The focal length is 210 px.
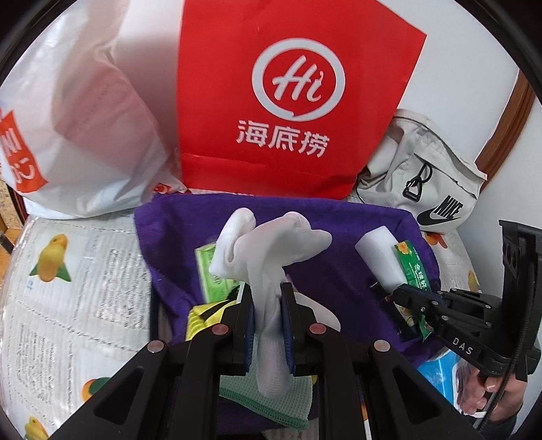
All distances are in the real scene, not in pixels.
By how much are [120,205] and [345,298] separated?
0.265m

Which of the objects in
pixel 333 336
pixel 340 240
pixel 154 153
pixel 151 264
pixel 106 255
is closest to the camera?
pixel 333 336

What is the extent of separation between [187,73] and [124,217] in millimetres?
172

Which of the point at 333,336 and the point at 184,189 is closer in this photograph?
the point at 333,336

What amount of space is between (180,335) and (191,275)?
0.059 metres

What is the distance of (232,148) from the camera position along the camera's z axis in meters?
0.215

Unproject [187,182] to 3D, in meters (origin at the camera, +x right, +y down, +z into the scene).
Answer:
(-0.106, -0.049, 0.252)

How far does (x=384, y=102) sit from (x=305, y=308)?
0.689ft

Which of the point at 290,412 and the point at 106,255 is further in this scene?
the point at 106,255

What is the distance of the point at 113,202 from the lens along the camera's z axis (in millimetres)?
176

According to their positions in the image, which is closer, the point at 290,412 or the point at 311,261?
the point at 290,412

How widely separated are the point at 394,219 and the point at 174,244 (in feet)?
0.922

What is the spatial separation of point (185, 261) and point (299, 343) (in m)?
0.149

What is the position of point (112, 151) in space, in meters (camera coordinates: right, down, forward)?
(-0.145, -0.067, 0.146)

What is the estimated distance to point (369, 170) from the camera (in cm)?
27.3

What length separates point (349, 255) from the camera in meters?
0.239

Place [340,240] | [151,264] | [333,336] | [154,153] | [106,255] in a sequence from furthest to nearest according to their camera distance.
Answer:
[340,240] > [154,153] > [106,255] > [151,264] > [333,336]

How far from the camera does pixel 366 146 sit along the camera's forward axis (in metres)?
0.216

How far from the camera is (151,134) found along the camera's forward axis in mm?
188

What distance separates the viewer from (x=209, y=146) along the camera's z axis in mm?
212

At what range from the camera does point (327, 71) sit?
150 millimetres

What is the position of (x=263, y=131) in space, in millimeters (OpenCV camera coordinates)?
(-7, -90, 199)

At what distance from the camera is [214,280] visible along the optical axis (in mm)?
157
